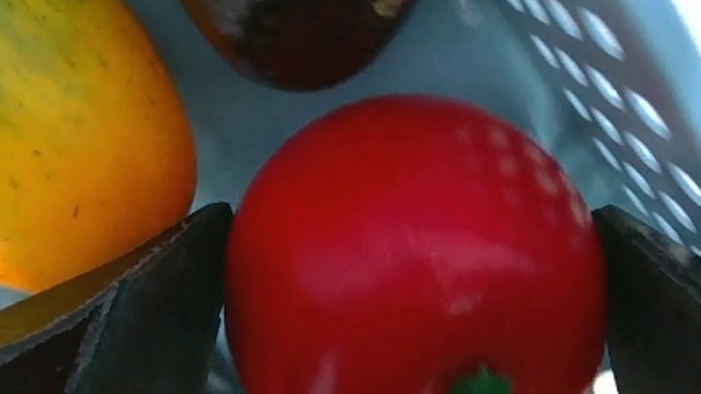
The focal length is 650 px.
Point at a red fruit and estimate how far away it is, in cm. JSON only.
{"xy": [416, 300], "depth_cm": 10.0}
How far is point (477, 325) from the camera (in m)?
0.101
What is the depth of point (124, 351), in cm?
9.5
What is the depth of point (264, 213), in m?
0.114
